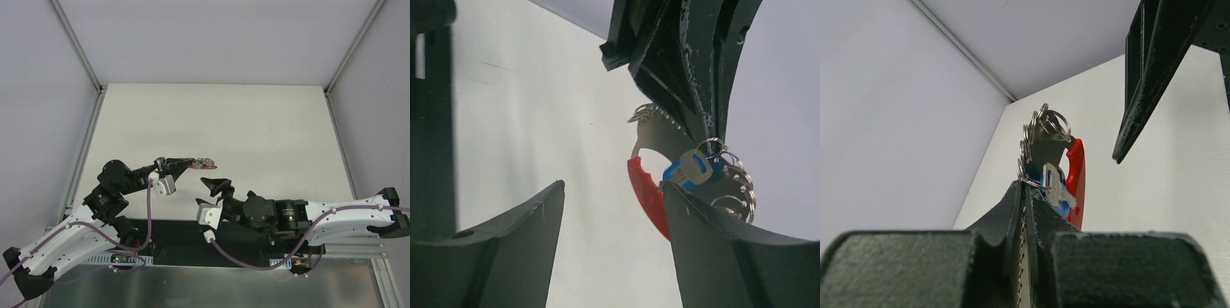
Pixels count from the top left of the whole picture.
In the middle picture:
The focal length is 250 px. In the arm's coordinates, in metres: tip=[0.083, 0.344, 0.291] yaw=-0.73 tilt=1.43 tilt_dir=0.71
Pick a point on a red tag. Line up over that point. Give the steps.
Red tag: pixel (646, 192)
Spot straight below the gripper: (473, 242)
Offset right in the image ≈ 0.079 m
Offset up in the image ≈ 0.028 m
Image right, in the arm's axes = (cos(yaw), sin(yaw)) = (cos(-0.73), sin(-0.73)) = (0.745, -0.667)
Image up, in the arm's axes = (-sin(yaw), cos(yaw)) = (0.667, 0.745)
Move = offset right * image right + offset up * image up = 0.079 * (0.745, -0.667) + 0.028 * (0.667, 0.745) = (0.078, -0.032) m
New position = tip + move = (0.083, 0.344) + (0.078, -0.032) = (0.161, 0.312) m
Distance to move = sqrt(0.078^2 + (-0.032)^2) = 0.084 m
Lined up already (within 0.02 m)? 0.084 >= 0.02, so no
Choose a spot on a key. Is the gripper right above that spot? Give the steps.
Key: pixel (692, 167)
Spot straight below the gripper: (473, 242)
Offset right in the image ≈ 0.059 m
Offset up in the image ≈ 0.024 m
Image right, in the arm's axes = (cos(yaw), sin(yaw)) = (cos(-0.73), sin(-0.73)) = (0.745, -0.667)
Image up, in the arm's axes = (-sin(yaw), cos(yaw)) = (0.667, 0.745)
Move = offset right * image right + offset up * image up = 0.059 * (0.745, -0.667) + 0.024 * (0.667, 0.745) = (0.060, -0.021) m
New position = tip + move = (0.083, 0.344) + (0.060, -0.021) = (0.143, 0.323) m
Distance to move = sqrt(0.060^2 + (-0.021)^2) = 0.064 m
Lined up (within 0.02 m)? 0.064 >= 0.02, so no
